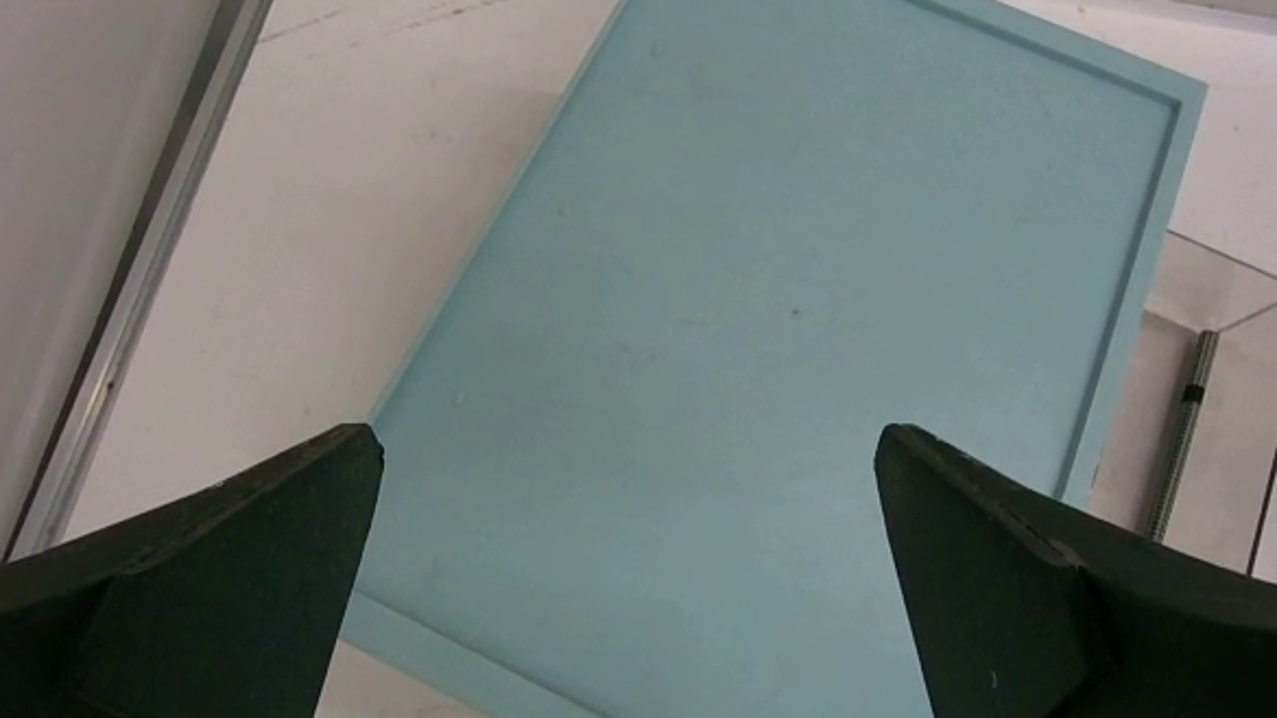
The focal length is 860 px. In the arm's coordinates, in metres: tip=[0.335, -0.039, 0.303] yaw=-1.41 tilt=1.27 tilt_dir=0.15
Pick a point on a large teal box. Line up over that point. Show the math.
Large teal box: at (834, 197)
Going straight down, the gripper lands at: (641, 557)
Error right in the image ≈ 0.070 m
Error up in the image ≈ 0.131 m
Image right, in the arm's axes = (cos(yaw), sin(yaw)) = (cos(-1.41), sin(-1.41)) = (0.160, -0.987)
Image up, in the arm's axes = (-sin(yaw), cos(yaw)) = (0.987, 0.160)
Move = error right * image right + error up * image up = 0.070 * (0.160, -0.987) + 0.131 * (0.987, 0.160) = (0.140, -0.048) m
New position = tip + move = (0.335, -0.039) + (0.140, -0.048) = (0.475, -0.087) m
Distance to move = sqrt(0.140^2 + (-0.048)^2) = 0.148 m
Lined up to begin with (within 0.02 m)? 0.148 >= 0.02, so no
